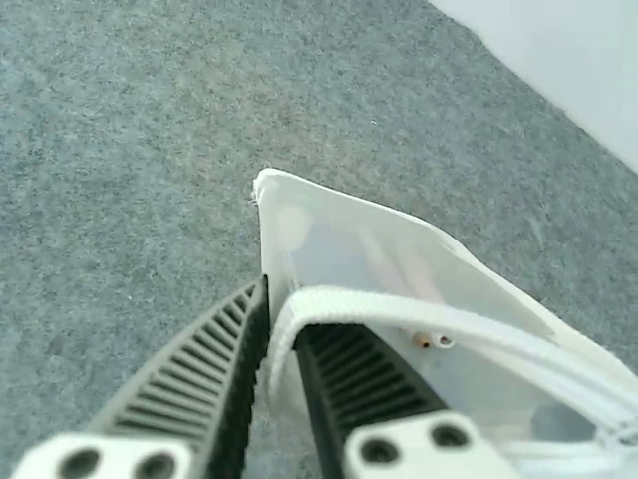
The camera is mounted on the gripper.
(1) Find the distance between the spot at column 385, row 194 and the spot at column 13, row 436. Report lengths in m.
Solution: 0.282
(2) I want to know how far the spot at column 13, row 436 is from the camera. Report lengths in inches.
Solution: 9.0
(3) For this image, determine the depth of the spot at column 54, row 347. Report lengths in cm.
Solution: 25.1
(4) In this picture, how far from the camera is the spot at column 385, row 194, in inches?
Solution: 14.1
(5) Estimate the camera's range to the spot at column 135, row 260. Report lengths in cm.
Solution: 28.2
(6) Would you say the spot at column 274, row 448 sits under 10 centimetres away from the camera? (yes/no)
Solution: No.
